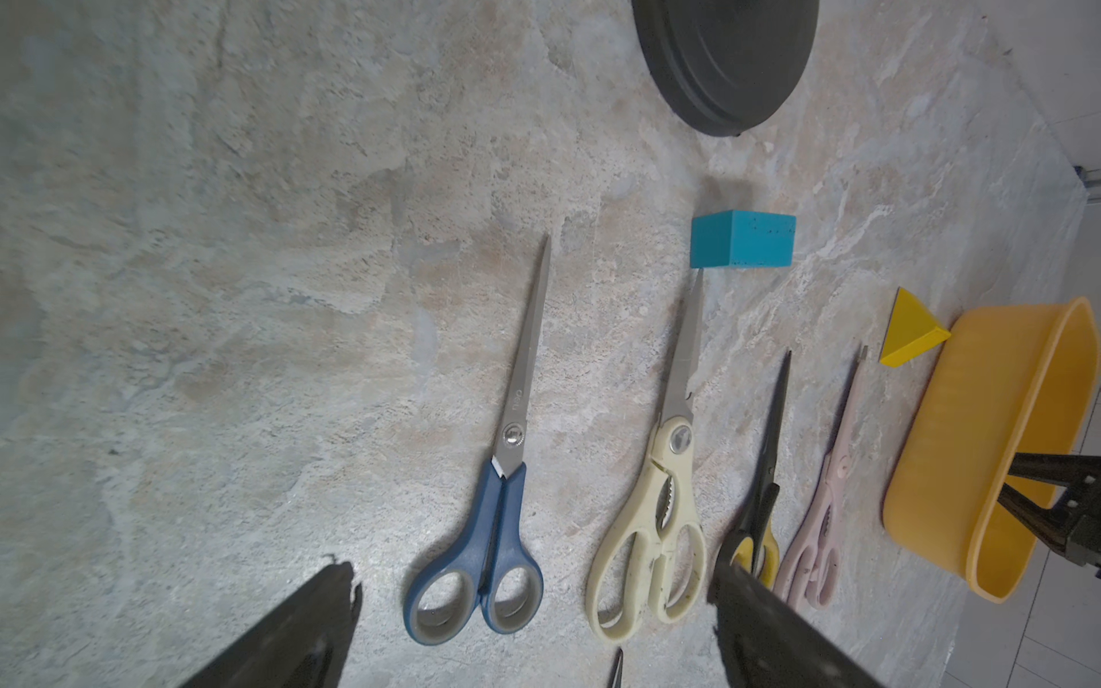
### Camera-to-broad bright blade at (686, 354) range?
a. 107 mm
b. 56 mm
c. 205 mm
c.

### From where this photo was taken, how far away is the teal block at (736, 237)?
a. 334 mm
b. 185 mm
b.

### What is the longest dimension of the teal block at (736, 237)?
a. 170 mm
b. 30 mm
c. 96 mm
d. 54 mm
d.

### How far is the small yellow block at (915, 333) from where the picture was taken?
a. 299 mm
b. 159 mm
a.

